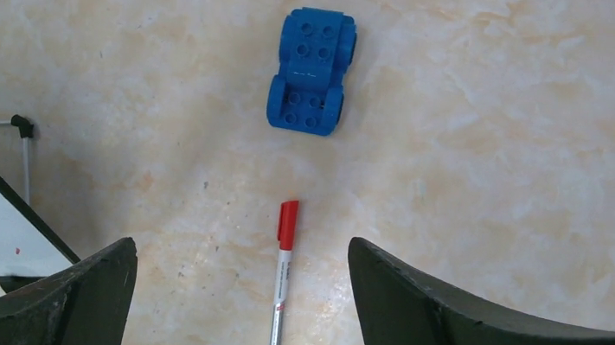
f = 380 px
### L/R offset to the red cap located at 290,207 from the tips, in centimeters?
3.4 to the right

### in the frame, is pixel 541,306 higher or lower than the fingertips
lower

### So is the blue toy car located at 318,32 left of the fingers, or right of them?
right

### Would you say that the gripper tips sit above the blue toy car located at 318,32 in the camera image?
no

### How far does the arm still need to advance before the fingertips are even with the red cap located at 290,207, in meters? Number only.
0.110

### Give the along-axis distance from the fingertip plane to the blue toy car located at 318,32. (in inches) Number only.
7.5

